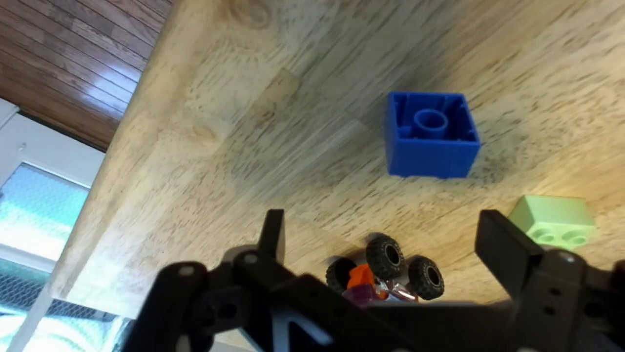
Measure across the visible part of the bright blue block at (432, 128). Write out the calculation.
Actual span: about 3.5 cm
Edges: (431, 176), (433, 92)
Span in the image = sqrt((433 - 431)^2 + (176 - 92)^2) = 84 px
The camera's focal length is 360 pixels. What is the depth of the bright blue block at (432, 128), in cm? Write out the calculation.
Distance = focal length * actual span / span in the image = 360 * 3.5 / 84 = 15.0 cm
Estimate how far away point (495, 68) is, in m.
0.144
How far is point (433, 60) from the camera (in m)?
0.143
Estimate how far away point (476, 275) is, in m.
0.269
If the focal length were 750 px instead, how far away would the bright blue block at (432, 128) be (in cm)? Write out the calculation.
Distance = focal length * actual span / span in the image = 750 * 3.5 / 84 = 31.2 cm
